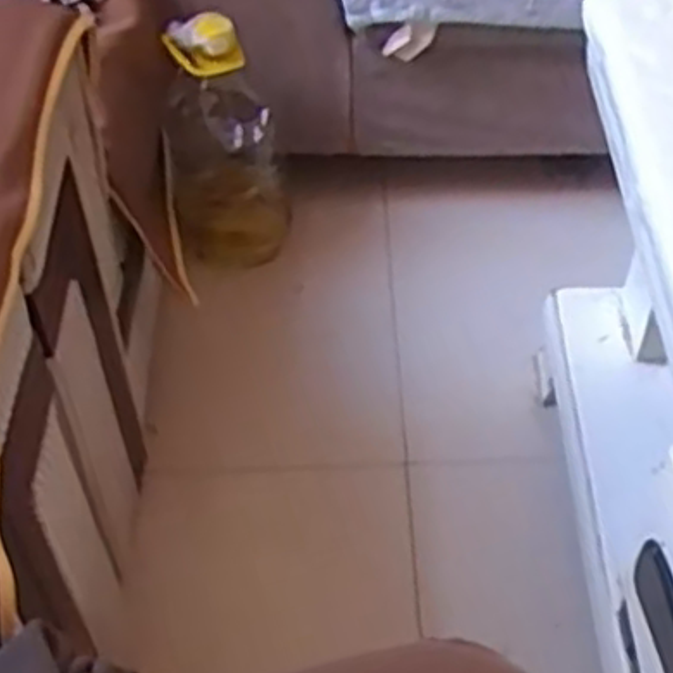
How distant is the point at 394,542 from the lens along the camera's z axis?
1214mm

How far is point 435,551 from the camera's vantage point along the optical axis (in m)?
1.211

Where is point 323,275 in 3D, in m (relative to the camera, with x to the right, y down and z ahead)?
(-0.018, -0.086, 1.447)

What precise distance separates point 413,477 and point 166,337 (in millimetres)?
418

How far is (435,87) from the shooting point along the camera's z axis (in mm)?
1377

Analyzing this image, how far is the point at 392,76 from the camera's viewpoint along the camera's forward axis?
1370 mm

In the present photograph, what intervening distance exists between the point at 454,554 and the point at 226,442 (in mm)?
315

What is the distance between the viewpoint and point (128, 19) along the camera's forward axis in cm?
119.7

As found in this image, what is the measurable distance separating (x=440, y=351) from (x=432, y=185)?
10.97 inches

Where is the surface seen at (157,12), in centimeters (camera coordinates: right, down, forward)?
(-21.1, -38.2, 123.6)

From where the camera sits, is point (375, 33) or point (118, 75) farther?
point (375, 33)

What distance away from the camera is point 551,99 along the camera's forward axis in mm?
1379

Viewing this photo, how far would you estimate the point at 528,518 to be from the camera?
3.933 ft

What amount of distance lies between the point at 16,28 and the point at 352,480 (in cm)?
64.6

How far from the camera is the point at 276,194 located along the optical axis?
145.9cm

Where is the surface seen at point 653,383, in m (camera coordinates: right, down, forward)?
(0.356, 0.054, 1.135)

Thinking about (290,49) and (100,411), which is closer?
(100,411)

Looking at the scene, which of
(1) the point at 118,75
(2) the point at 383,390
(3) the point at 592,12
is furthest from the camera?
(2) the point at 383,390

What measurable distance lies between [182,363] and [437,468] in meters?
0.395

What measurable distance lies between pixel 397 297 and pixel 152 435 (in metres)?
0.377

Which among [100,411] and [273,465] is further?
[273,465]

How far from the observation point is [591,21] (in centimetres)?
94.8

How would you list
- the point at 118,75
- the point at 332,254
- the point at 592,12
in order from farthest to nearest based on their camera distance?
the point at 332,254, the point at 118,75, the point at 592,12
